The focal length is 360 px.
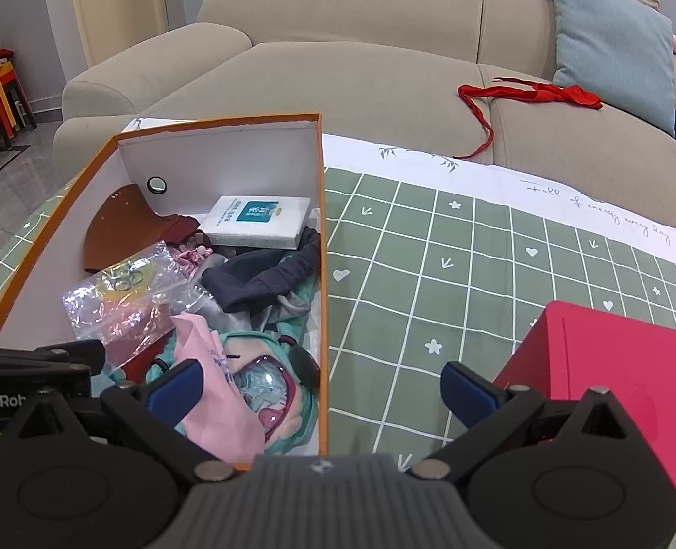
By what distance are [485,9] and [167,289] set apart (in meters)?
1.161

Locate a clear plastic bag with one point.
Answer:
(127,300)

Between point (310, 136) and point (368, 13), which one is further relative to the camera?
point (368, 13)

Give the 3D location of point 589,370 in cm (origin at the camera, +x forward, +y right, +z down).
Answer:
(14.2, 12.0, 4.5)

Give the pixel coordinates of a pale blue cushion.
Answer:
(615, 42)

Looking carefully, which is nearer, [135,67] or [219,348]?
[219,348]

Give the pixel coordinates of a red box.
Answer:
(625, 397)

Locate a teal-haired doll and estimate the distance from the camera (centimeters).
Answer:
(274, 382), 23.7 centimeters

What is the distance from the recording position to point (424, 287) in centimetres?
33.1

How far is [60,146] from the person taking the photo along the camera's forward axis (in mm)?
708

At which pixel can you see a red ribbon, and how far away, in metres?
(530, 92), 0.634 metres

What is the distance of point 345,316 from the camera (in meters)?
0.308

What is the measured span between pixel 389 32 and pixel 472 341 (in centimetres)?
103.4

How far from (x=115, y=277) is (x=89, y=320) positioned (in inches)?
1.67

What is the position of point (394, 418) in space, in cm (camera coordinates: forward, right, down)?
(24.9, 4.1, 10.3)

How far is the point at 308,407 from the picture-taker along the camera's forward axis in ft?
0.751

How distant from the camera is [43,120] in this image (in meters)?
1.815

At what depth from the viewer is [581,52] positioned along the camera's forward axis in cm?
70.9

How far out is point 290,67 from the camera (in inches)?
30.78

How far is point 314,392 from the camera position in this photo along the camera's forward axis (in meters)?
0.237

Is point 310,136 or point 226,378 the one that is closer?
point 226,378

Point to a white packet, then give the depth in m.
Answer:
[255, 217], 0.332 m

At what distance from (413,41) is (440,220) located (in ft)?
2.814
